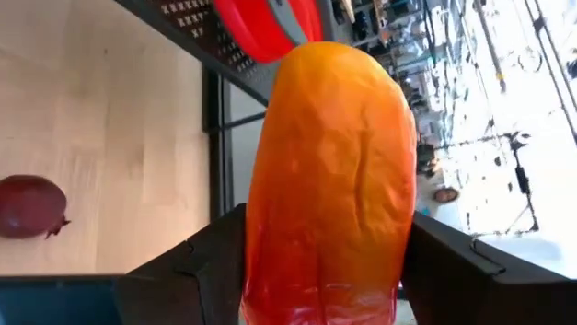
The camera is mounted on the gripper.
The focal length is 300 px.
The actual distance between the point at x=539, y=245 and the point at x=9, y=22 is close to 3349 mm.
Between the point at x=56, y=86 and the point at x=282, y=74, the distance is 285 mm.
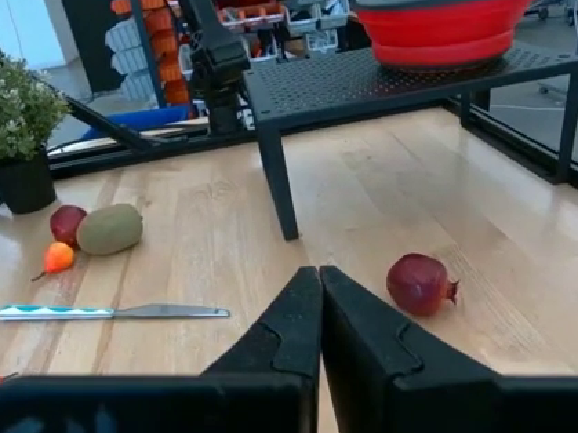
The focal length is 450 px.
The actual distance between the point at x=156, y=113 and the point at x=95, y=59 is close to 2365 mm.
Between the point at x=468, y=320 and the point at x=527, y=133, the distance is 334 mm.
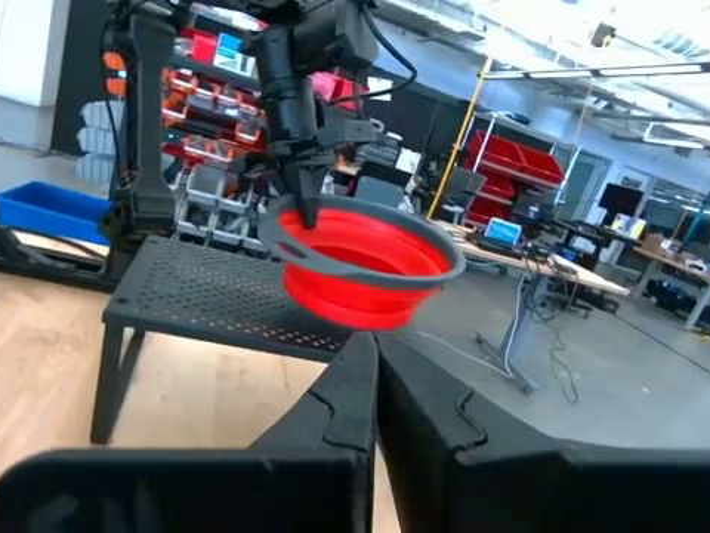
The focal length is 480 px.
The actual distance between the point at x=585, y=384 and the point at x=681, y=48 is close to 3519 mm.
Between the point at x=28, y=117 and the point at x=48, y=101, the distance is 262 mm.
